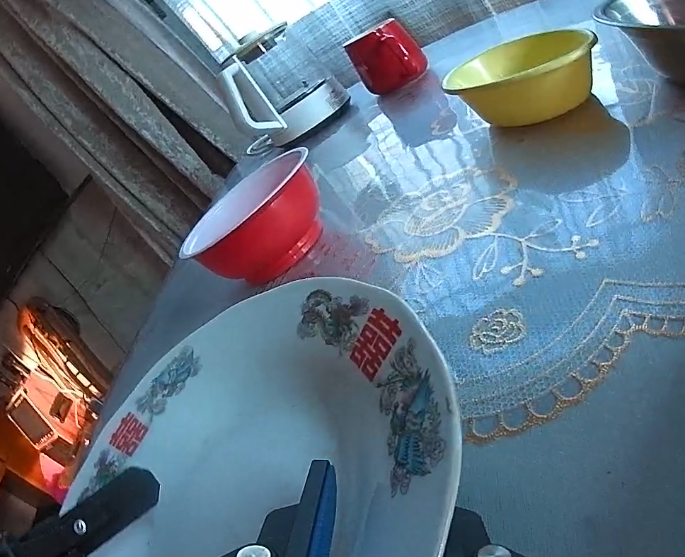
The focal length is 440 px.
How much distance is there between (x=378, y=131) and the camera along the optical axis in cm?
42.5

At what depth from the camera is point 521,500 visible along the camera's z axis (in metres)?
0.099

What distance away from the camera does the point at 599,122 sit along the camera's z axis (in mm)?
214

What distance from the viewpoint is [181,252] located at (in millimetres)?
296

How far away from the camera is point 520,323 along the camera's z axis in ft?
0.480

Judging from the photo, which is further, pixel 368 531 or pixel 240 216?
pixel 240 216

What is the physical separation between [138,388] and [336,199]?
212mm

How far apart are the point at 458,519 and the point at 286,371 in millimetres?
99

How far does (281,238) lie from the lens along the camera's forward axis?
278 millimetres

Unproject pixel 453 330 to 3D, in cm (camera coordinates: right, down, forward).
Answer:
(4.3, 1.9, 16.4)

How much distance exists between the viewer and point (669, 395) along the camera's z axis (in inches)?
3.64

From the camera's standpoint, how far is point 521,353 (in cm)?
13.6

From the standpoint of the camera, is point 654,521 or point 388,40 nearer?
point 654,521

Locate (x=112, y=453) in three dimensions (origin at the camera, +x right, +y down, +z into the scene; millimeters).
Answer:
(-116, 80, 180)

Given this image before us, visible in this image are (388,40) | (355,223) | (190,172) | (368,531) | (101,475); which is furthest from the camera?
(190,172)

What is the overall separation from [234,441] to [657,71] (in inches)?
13.51

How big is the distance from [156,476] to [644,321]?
0.209m

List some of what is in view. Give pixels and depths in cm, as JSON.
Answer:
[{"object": "red mug", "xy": [385, 54], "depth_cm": 49.1}, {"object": "white kettle", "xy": [275, 89], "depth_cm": 60.8}, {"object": "table", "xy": [594, 287], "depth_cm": 13.7}, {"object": "white plate", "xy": [254, 429], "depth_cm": 16.8}]
